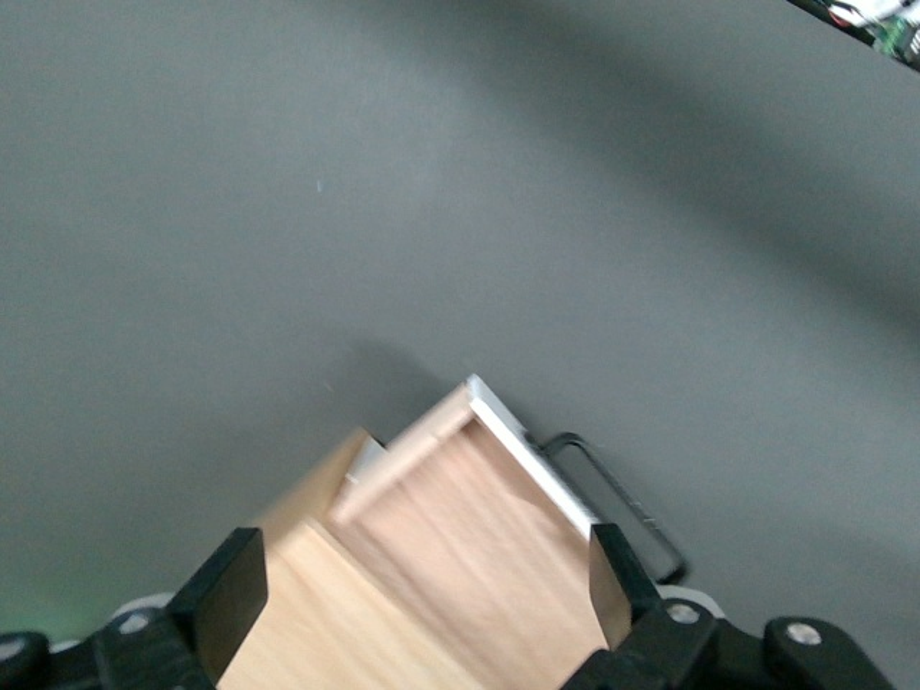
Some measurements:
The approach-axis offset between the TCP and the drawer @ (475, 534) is 31 centimeters.
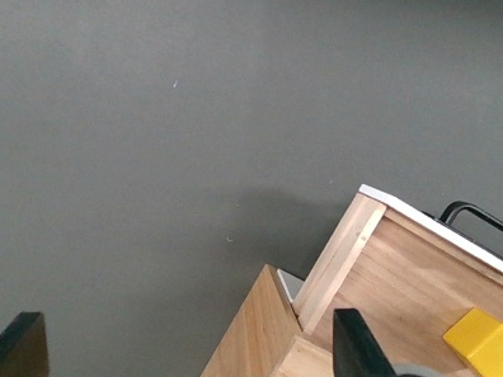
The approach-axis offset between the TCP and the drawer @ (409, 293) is 34 centimeters.
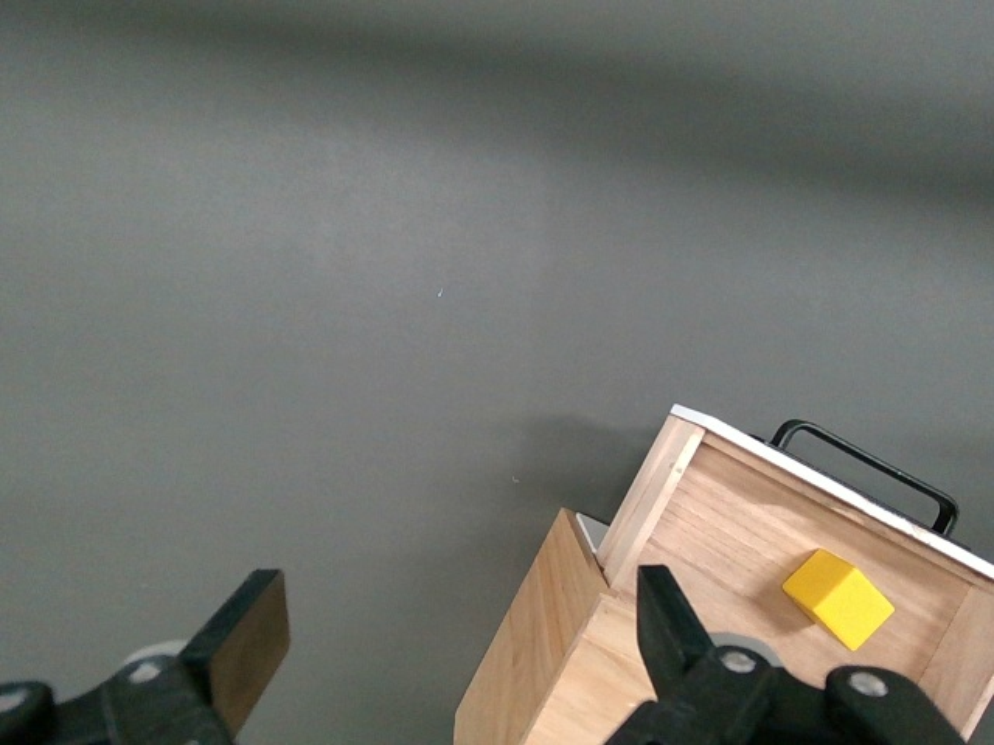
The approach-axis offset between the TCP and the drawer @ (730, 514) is 34 centimeters.
